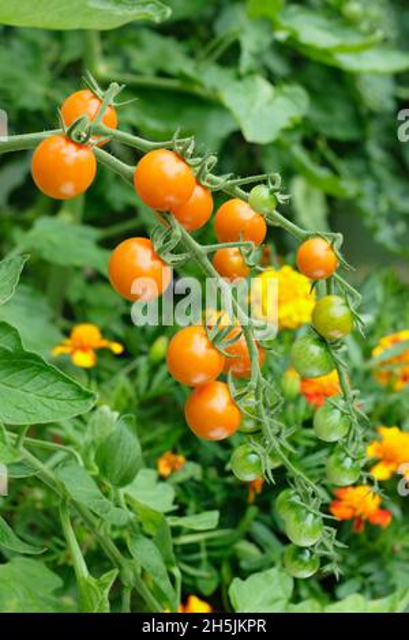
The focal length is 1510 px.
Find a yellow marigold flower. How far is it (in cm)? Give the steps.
Position in the image: (86, 345)
Opposite edges: (52, 350), (122, 345)
Size in pixels = √((122 − 52)² + (350 − 345)²) = 70 px
Real size ≈ 4.4 cm
Depth = focal length × real size ÷ size in pixels = 1510 × 4.4 ÷ 70 = 94.9 cm
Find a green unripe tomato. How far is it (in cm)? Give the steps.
Position in the image: (331, 317)
Opposite edges: (326, 296), (338, 339)
Size in pixels = √((338 − 326)² + (339 − 296)²) = 45 px
Real size ≈ 1.9 cm
Depth = focal length × real size ÷ size in pixels = 1510 × 1.9 ÷ 45 = 63.8 cm
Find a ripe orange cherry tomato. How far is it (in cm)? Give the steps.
Position in the image: (63, 168)
Opposite edges: (33, 155), (93, 179)
Size in pixels = √((93 − 33)² + (179 − 155)²) = 65 px
Real size ≈ 2.7 cm
Depth = focal length × real size ÷ size in pixels = 1510 × 2.7 ÷ 65 = 62.7 cm
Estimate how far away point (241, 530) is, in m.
0.867
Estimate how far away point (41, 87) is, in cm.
117.5
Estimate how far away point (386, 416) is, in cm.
94.9
